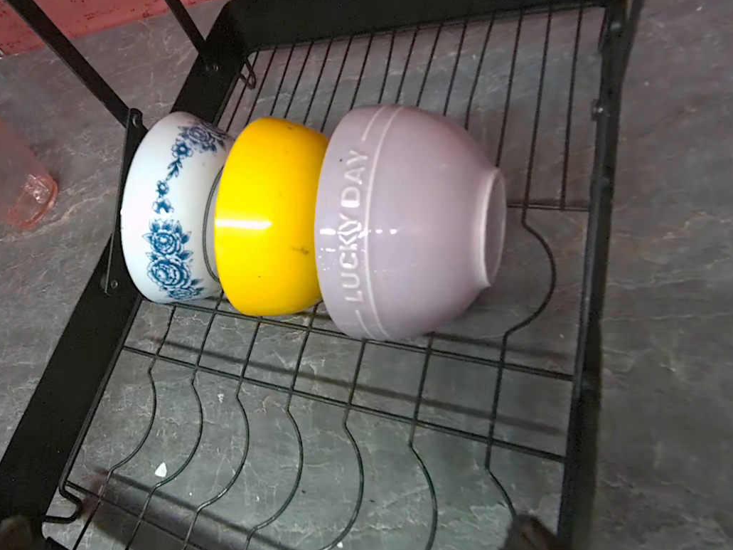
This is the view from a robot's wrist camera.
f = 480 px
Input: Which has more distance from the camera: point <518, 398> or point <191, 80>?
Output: point <191, 80>
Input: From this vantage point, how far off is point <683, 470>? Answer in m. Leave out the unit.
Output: 0.251
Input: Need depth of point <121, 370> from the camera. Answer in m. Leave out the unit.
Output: 0.338
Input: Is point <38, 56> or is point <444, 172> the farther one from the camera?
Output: point <38, 56>
